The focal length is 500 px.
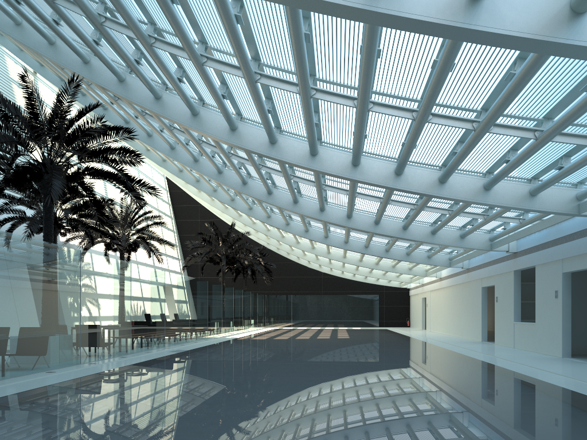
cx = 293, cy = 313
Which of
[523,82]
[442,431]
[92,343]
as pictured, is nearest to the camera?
[442,431]

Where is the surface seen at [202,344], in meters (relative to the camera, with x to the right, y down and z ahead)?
(-3.53, 1.22, 19.30)

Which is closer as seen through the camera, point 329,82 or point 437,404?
point 437,404

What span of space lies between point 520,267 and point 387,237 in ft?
18.1

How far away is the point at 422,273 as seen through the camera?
1132 inches

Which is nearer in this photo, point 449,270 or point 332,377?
point 332,377

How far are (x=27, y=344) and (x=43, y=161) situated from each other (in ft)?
16.7

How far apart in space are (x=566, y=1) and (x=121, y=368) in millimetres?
10050

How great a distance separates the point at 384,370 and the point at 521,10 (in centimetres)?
720

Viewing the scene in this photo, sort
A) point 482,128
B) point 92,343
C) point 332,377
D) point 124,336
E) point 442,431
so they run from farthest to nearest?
point 124,336 > point 92,343 > point 332,377 > point 482,128 > point 442,431

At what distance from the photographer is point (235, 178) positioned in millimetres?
17394

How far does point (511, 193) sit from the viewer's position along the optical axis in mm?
10705

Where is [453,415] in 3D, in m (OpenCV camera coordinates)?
(1.93, 1.24, 6.02)

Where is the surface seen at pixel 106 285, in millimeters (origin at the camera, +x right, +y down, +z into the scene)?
(-4816, -719, 12859)

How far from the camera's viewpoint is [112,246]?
960 inches

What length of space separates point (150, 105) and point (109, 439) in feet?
29.4

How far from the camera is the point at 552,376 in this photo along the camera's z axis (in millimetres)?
9547

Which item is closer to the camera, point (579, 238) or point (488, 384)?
point (488, 384)

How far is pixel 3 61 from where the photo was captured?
22.0 metres

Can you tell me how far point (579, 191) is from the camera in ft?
34.7

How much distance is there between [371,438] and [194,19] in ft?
22.0

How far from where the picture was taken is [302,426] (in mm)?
5438

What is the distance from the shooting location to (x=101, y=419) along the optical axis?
5.82 m
